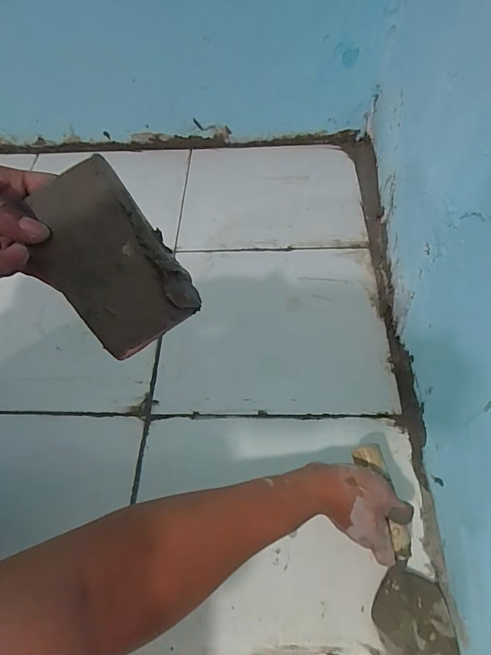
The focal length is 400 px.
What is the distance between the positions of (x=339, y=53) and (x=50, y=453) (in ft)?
3.113

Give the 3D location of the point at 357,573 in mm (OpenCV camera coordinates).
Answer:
(140, 308, 495)

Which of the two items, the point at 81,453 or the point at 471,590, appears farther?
the point at 81,453

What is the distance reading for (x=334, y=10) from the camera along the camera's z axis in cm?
75.3

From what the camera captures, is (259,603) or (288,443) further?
(288,443)

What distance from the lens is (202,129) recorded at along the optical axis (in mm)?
944

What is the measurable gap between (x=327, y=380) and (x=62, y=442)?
1.398ft

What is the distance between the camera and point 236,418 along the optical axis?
2.032ft

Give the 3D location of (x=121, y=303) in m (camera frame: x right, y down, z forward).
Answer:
(-0.078, -0.015, 0.250)

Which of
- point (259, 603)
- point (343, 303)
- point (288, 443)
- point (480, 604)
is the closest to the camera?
point (480, 604)

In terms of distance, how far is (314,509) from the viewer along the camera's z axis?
40.7 centimetres

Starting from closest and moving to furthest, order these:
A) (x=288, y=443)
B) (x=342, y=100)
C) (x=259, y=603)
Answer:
(x=259, y=603) → (x=288, y=443) → (x=342, y=100)

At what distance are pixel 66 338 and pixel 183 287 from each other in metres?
0.541

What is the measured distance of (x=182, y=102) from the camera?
1.150 meters

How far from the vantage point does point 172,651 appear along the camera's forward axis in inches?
18.37

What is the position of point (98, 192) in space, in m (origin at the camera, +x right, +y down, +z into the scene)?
(-0.101, -0.092, 0.272)

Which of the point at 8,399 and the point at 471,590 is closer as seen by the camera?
the point at 471,590

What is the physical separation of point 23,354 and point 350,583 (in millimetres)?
622

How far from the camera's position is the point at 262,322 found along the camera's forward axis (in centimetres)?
71.3

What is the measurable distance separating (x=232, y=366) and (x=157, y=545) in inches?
14.58

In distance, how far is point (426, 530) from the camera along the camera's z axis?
0.524 metres

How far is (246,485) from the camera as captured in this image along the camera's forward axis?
411 millimetres

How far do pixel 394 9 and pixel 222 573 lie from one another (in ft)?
3.237
